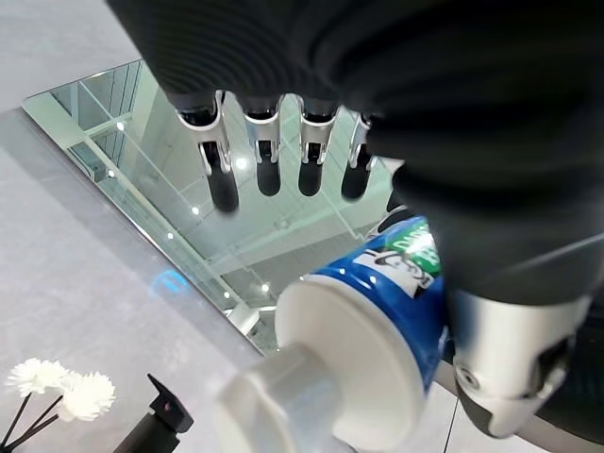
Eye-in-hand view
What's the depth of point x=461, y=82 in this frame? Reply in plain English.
It's roughly 1.8 inches from the lens.

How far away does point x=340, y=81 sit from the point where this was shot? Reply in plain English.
Close to 2.4 inches.

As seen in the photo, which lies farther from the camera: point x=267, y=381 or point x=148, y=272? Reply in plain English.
My answer is point x=148, y=272.

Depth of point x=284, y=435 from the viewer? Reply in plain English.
Estimated at 2.9 inches.

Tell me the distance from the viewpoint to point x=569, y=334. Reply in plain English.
3.1 inches or so.

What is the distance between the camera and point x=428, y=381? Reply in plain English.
Roughly 3.2 inches from the viewpoint.

